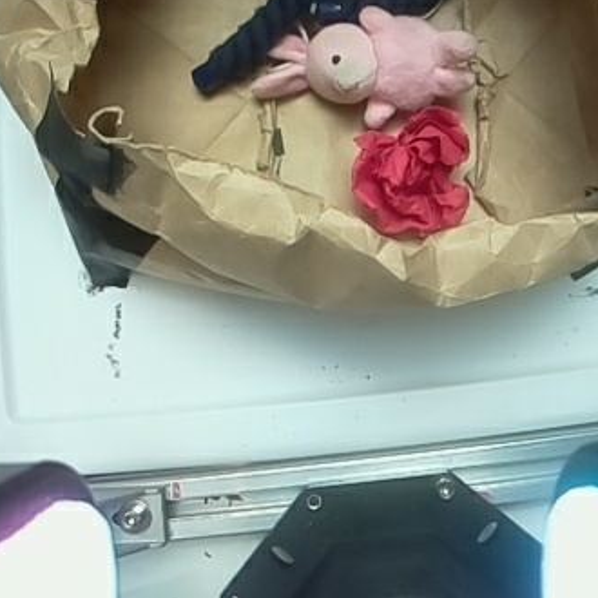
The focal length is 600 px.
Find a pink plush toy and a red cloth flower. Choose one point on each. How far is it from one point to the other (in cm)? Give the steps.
Pink plush toy: at (397, 62), depth ≈ 26.4 cm
Red cloth flower: at (401, 174), depth ≈ 25.3 cm
Gap in the image plane ≈ 5.2 cm
Depth gap = 26.4 - 25.3 = 1.1 cm
Straight-line distance = √(gap in the image plane² + depth gap²) = √(5.2² + 1.1²) = 5.3 cm
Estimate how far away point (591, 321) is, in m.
0.28
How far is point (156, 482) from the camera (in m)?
0.28
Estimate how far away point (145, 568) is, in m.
0.28
